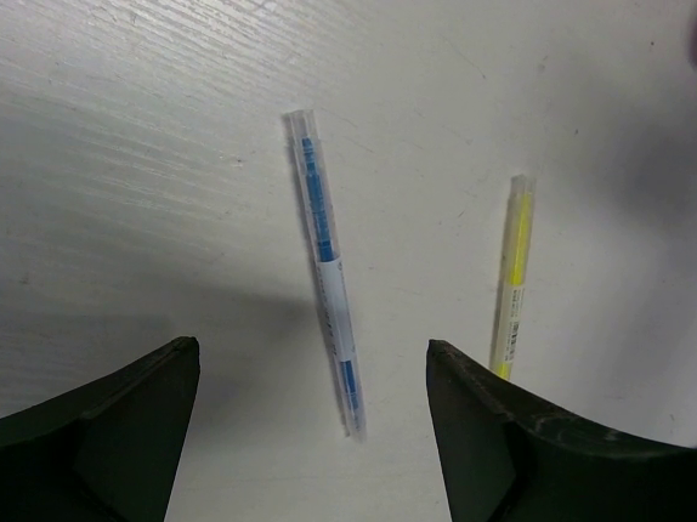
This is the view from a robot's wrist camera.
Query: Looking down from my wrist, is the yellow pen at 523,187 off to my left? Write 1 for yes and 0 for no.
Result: 0
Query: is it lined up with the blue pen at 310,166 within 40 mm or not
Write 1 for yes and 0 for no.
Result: 1
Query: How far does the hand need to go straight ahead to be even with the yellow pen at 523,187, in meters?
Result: 0.095
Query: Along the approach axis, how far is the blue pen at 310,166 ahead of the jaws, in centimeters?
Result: 5.7
